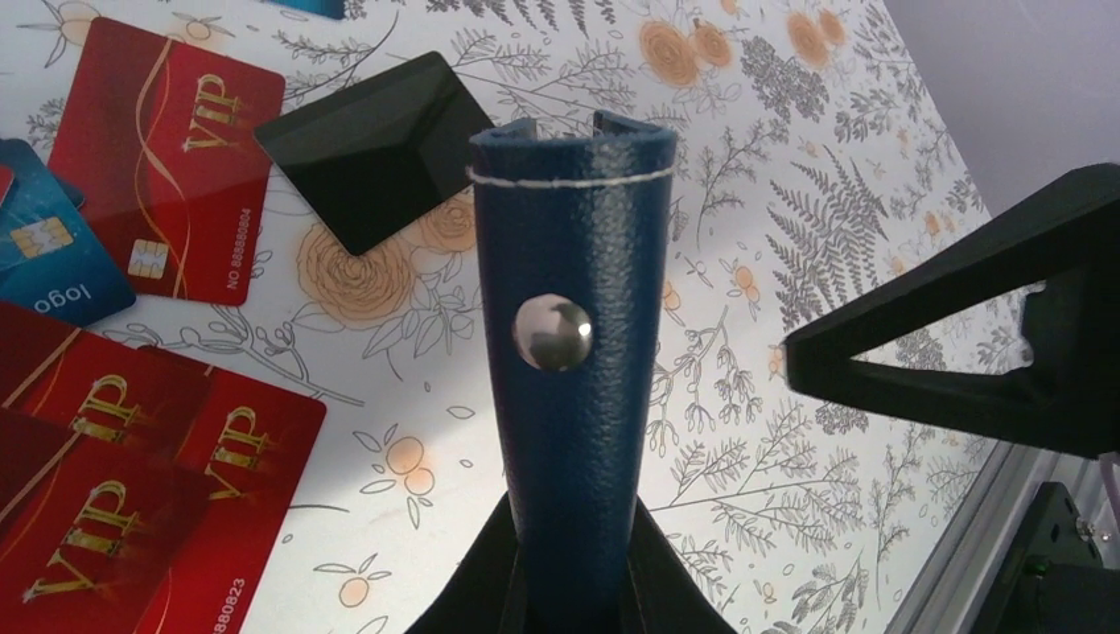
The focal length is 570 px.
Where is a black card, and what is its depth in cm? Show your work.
Position in the image: (371, 152)
Endpoints: (347, 89), (426, 211)
Apparent span = sqrt((426 - 347)^2 + (211 - 89)^2) = 145 px
Real span: about 5.3 cm
Distance from the camera = focal length * real span / apparent span = 570 * 5.3 / 145 = 20.8 cm
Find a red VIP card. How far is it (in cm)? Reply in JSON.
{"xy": [161, 157], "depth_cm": 17.3}
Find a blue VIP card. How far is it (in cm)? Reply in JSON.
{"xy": [64, 280], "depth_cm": 15.2}
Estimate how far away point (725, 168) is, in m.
0.31
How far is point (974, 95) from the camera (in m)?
0.50
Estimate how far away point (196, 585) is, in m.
0.15
